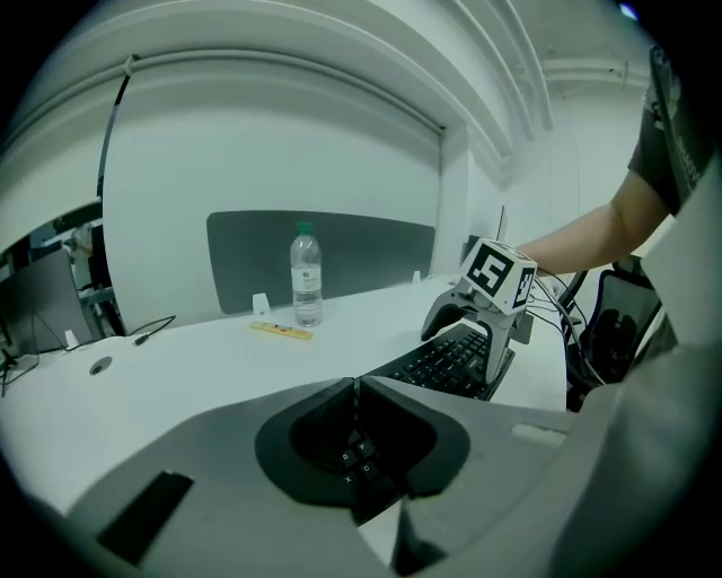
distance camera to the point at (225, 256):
31.5 cm
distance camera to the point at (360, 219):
48.4 cm
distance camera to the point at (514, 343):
30.9 cm
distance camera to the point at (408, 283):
71.4 cm
